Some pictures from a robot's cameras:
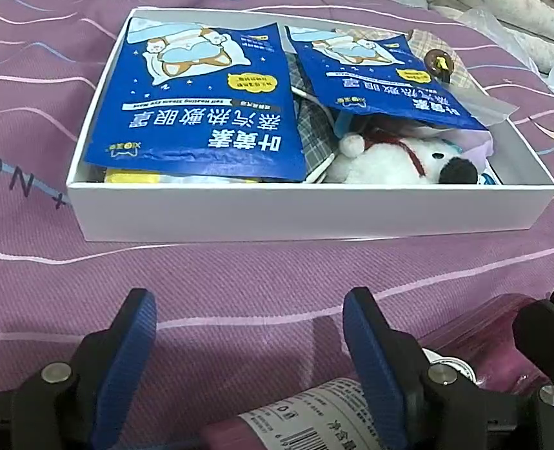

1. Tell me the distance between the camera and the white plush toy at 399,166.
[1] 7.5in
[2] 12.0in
1
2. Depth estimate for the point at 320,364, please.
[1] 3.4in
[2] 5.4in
2
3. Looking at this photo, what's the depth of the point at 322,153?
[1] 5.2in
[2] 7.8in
2
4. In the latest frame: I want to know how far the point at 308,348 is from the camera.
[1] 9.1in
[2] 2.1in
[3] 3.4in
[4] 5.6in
4
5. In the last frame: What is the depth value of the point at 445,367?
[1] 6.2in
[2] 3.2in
2
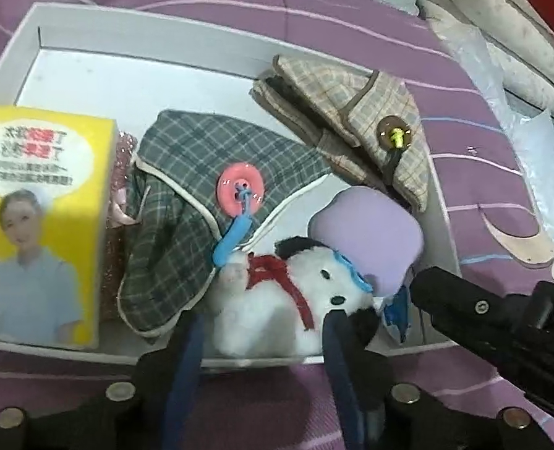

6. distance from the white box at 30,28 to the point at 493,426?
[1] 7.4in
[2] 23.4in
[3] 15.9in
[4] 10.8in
4
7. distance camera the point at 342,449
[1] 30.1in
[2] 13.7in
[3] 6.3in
3
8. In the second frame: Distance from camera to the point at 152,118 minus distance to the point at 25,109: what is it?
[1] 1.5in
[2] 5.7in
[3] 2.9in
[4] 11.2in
3
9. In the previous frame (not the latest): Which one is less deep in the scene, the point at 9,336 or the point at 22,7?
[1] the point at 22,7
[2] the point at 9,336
2
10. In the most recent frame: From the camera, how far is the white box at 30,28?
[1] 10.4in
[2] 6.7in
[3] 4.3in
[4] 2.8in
2
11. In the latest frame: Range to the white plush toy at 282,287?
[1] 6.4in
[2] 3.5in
1
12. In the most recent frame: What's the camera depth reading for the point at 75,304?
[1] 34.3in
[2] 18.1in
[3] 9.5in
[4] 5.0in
4
